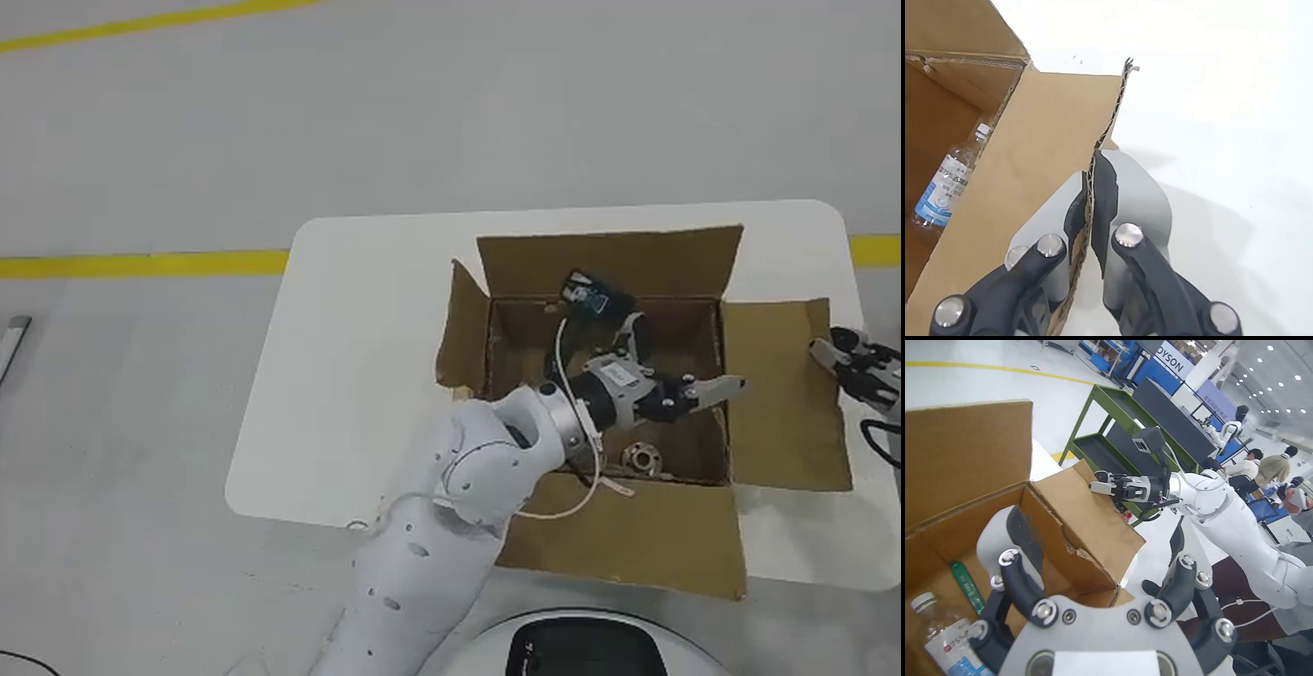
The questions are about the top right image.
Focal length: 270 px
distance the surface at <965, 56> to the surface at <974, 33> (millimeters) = 49
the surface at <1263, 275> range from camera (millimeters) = 222
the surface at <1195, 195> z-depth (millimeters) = 270
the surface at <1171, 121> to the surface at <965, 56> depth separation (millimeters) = 57
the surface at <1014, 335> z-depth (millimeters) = 59
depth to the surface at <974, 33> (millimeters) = 212
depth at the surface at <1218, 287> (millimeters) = 234
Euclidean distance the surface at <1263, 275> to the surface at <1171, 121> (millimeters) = 173
